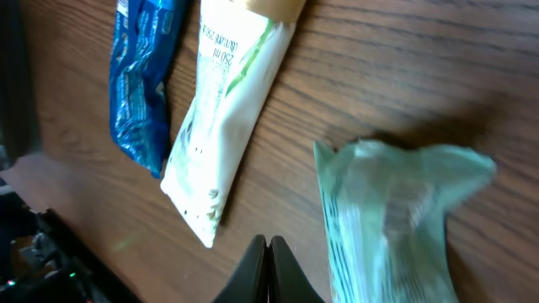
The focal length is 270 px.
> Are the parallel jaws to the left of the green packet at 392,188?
Yes.
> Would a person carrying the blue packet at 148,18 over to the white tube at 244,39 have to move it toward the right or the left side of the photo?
right
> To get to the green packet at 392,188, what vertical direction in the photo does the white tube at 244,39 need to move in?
down
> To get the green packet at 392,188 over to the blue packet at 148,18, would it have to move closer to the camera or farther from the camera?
farther
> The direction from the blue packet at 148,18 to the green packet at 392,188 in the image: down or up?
down
